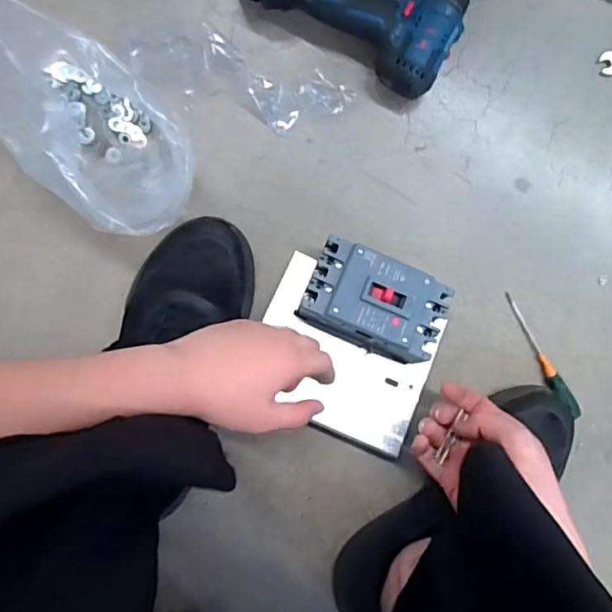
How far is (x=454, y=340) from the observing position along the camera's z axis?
0.561m

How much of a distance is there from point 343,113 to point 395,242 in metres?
0.143

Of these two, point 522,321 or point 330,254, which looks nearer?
point 330,254

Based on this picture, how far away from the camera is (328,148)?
547mm

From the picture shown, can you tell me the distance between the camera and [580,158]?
0.546 metres

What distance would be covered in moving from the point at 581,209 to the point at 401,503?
1.188 ft

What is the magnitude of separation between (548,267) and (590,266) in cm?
4.6

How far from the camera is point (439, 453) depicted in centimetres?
47.7

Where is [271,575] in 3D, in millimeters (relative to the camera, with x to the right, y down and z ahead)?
(-34, 282, 590)

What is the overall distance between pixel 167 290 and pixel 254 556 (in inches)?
11.66

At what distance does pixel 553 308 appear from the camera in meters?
0.556

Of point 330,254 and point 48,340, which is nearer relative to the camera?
point 330,254

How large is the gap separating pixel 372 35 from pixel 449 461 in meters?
0.403

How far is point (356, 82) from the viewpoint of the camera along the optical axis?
53.8 centimetres

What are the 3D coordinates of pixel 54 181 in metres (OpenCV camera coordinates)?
(-0.204, -0.103, 0.450)

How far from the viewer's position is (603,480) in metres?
0.563

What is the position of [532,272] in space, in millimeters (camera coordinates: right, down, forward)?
(241, -36, 554)

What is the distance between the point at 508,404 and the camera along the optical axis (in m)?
0.542

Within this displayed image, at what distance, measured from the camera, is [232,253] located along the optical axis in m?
0.509

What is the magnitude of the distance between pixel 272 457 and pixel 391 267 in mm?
238
